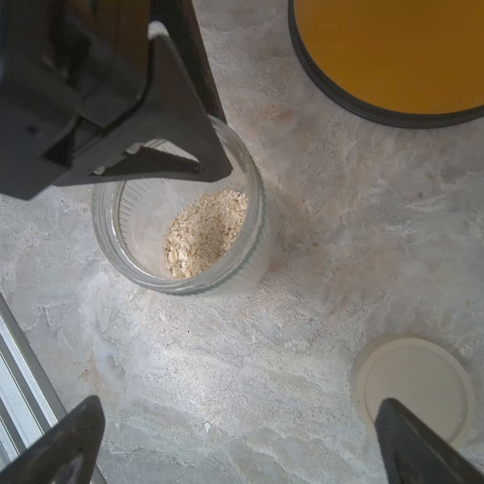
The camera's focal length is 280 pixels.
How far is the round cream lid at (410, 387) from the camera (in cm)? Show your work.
Real size ≈ 9.2 cm
Edge pixels: (351, 378), (473, 397)
Size in pixels = sqrt((473 - 351)^2 + (397 - 378)^2) = 123 px
Distance from the camera = focal length * real size / size in pixels = 280 * 9.2 / 123 = 20.9 cm
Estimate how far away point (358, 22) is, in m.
0.189
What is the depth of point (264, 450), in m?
0.231
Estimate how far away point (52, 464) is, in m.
0.068
